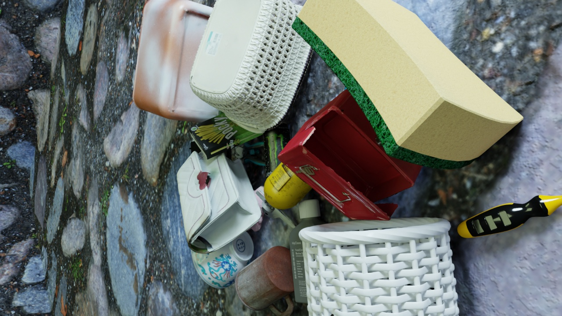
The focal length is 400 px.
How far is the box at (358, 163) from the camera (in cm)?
56.7
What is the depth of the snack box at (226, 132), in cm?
81.6
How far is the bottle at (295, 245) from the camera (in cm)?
69.8
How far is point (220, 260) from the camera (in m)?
0.79
